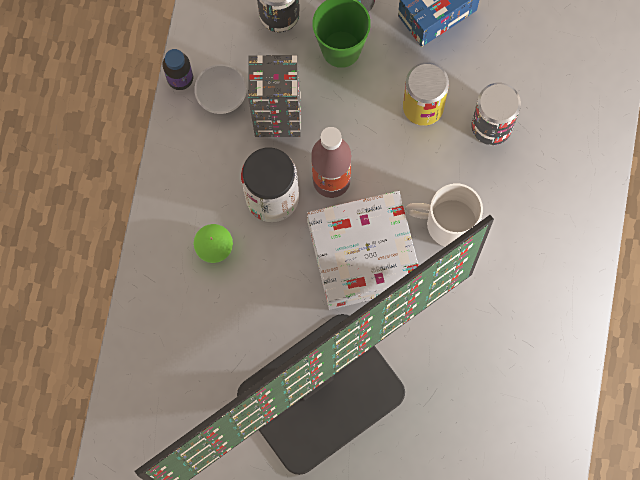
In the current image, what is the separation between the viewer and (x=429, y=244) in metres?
2.468

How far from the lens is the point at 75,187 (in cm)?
336.4

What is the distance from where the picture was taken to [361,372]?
2.412 meters

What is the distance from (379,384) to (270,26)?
0.602m

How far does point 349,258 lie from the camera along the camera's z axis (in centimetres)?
239.4

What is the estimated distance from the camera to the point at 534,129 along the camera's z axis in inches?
98.78

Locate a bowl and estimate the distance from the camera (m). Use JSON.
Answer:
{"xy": [220, 89], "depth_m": 2.526}

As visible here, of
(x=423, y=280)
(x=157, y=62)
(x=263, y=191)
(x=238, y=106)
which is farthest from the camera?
(x=157, y=62)

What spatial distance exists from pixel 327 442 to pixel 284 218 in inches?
14.06

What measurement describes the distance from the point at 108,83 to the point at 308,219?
1.137 meters

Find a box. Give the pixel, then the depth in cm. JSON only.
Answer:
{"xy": [361, 247], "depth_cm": 239.7}

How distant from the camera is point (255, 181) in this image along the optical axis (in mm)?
2343

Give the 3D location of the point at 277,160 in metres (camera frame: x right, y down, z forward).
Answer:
(-0.064, -0.119, 2.350)

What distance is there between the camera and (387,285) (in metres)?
2.383

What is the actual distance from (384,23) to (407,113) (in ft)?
0.549

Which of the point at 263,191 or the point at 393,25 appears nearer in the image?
the point at 263,191

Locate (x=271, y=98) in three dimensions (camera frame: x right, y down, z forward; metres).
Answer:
(-0.072, -0.209, 2.322)

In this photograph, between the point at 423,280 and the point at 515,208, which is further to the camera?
the point at 515,208

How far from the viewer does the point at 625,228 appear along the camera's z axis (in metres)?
3.330
